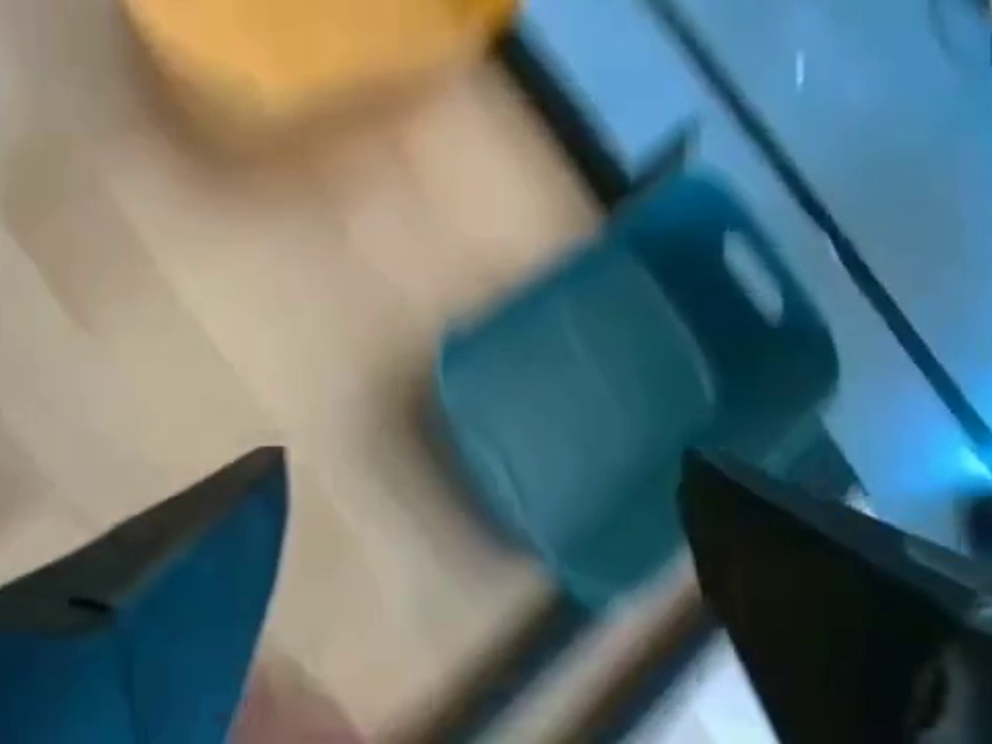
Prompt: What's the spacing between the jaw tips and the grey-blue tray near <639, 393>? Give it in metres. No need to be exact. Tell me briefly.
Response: 0.31 metres, roughly.

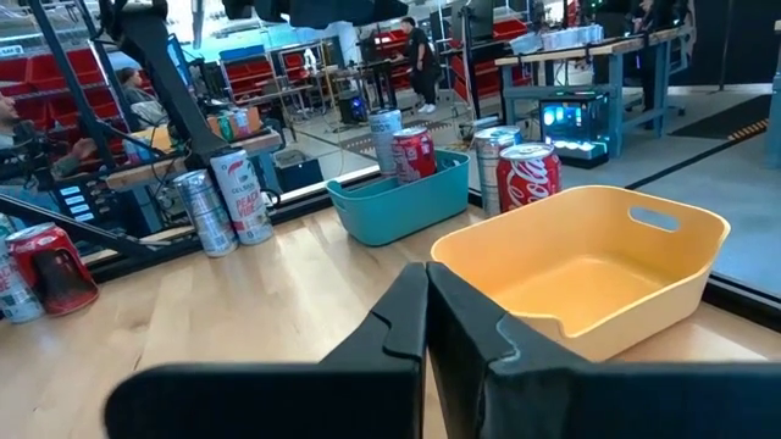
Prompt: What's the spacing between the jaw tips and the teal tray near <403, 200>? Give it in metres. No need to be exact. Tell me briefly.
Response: 0.41 metres, roughly.

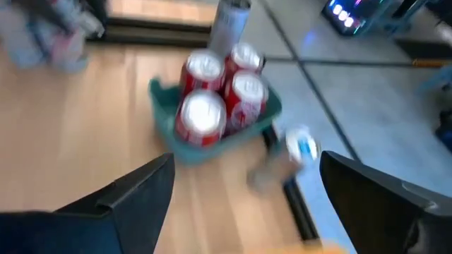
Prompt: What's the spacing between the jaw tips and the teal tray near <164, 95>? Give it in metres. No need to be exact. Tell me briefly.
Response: 0.29 metres, roughly.

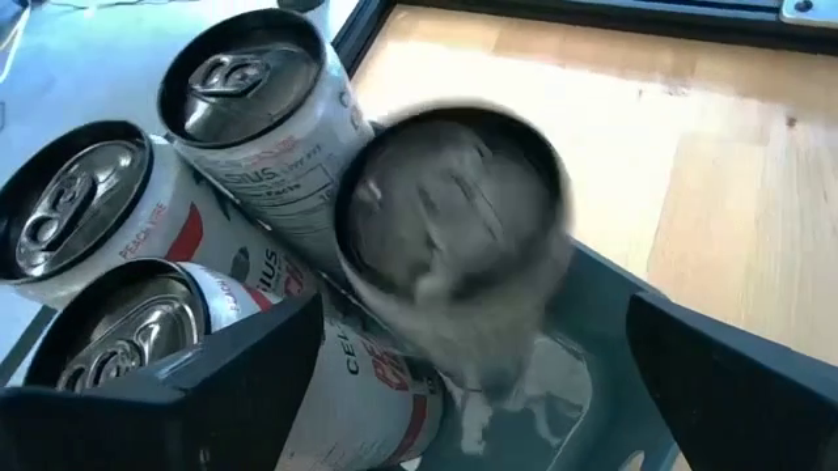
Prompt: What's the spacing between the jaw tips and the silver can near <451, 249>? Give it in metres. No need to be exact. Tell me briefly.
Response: 0.02 metres, roughly.

